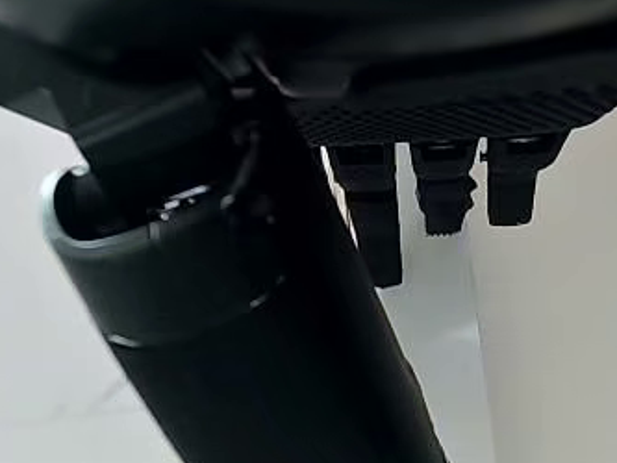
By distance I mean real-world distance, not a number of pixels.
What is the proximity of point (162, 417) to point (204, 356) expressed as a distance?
0.44 inches

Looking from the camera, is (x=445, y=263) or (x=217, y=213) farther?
(x=445, y=263)

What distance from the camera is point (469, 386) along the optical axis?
0.20 metres

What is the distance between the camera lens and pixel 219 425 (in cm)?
6.6

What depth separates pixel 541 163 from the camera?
0.546ft

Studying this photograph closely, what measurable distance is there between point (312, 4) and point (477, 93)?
0.02 metres

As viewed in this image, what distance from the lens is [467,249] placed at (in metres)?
0.21

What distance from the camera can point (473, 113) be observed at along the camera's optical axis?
78 millimetres

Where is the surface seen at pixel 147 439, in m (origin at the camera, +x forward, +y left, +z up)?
(0.663, 0.191, -0.249)

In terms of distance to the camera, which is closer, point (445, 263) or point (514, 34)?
point (514, 34)

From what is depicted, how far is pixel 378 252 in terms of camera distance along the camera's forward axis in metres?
0.17

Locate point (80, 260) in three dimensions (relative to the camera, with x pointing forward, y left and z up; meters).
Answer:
(0.060, 0.023, -0.003)

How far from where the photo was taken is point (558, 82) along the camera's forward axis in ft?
0.20

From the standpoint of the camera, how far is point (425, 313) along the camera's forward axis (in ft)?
0.67

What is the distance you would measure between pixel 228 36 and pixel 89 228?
2.4 centimetres

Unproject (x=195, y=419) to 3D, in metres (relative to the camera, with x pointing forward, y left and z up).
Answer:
(0.065, 0.013, -0.022)

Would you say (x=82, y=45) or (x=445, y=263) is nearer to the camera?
(x=82, y=45)

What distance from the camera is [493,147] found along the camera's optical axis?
152mm

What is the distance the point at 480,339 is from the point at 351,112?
0.523ft

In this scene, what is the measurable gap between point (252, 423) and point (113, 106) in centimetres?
3.7
